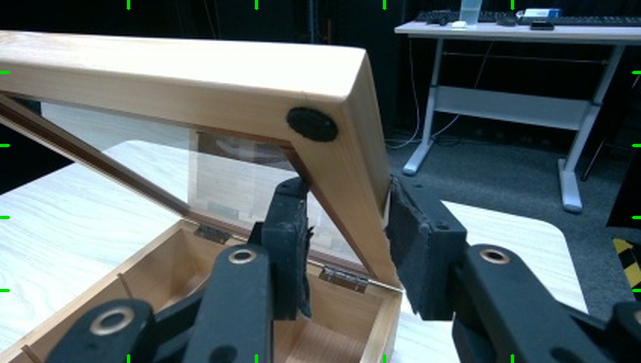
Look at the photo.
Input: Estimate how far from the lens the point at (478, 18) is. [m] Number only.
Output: 1.48
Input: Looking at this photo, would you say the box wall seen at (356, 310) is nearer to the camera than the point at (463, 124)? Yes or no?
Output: Yes.
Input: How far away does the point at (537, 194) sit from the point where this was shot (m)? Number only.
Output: 1.60
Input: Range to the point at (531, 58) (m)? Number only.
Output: 1.58
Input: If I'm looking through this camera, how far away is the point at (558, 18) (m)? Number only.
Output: 1.35
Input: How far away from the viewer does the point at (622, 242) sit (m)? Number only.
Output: 1.28
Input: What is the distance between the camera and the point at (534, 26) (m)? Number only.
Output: 1.30
